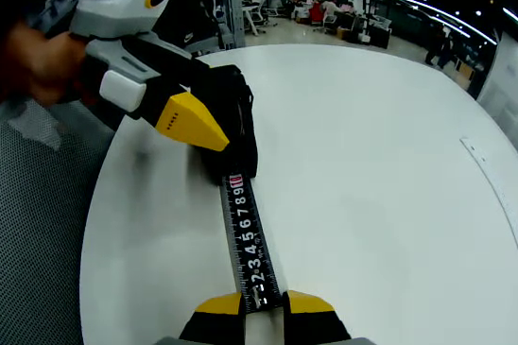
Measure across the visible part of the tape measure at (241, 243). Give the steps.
Real span ≈ 2.6 cm
Edge pixels: (228, 247), (264, 238)
Span in pixels = √((264 - 228)² + (247 - 238)²) = 37 px
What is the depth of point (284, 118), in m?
0.227
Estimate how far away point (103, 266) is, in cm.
13.4
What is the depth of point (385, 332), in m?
0.103
